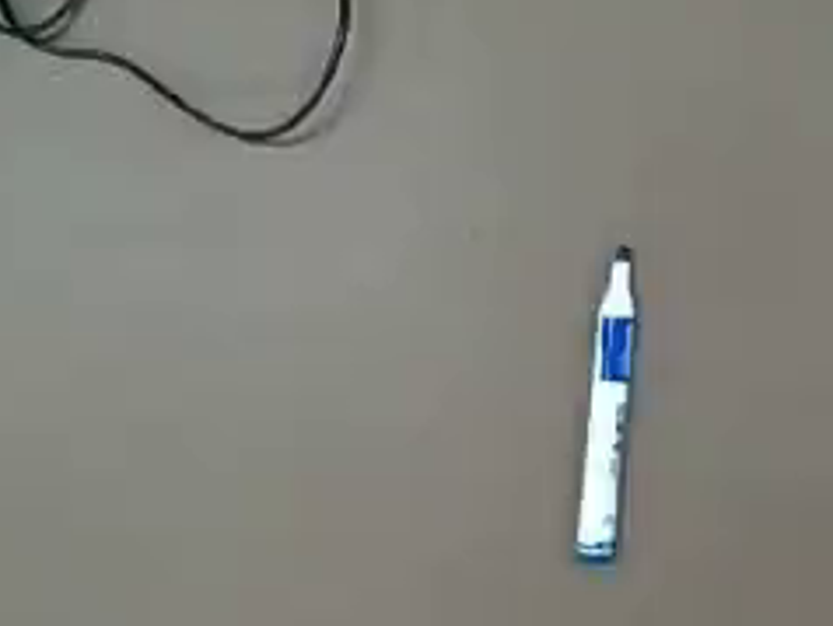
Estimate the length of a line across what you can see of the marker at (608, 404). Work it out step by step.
Real span ≈ 13.6 cm
Edges: (595, 562), (621, 248)
Span in pixels = √((621 − 595)² + (562 − 248)²) = 315 px
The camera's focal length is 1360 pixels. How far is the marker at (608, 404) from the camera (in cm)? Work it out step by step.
Depth = focal length × real span / span in pixels = 1360 × 13.6 / 315 = 58.7 cm
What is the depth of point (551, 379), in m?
0.595
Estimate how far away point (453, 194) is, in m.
0.589
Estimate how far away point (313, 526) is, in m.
0.607
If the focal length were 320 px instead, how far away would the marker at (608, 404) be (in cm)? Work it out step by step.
Depth = focal length × real span / span in pixels = 320 × 13.6 / 315 = 13.8 cm
